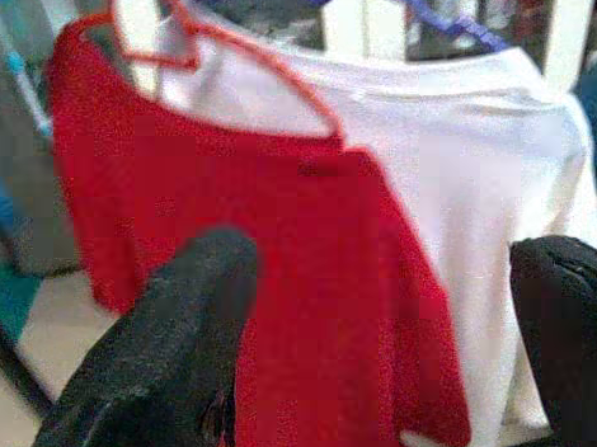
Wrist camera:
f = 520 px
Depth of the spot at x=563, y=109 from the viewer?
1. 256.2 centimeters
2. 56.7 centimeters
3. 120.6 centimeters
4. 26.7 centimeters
4
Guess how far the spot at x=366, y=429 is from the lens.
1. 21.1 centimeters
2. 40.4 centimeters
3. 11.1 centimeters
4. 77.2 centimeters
2
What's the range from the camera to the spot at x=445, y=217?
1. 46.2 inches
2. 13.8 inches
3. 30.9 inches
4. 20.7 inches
2
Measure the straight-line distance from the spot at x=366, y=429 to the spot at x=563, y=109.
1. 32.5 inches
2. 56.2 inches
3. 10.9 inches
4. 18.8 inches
3
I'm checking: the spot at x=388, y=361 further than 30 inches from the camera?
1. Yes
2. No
2
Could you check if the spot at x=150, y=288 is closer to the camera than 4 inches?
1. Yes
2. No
1
